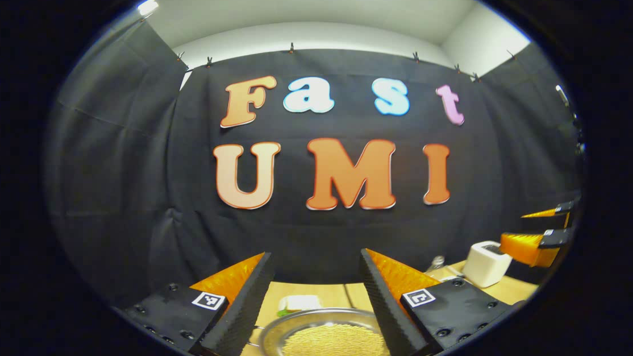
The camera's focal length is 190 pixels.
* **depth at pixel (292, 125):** 74.6 centimeters
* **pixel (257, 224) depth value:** 74.0 centimeters
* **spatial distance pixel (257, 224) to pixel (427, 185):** 76.5 centimeters
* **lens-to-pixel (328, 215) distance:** 72.3 centimeters
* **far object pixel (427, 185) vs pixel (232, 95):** pixel (232, 95)
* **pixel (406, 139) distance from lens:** 69.3 centimeters
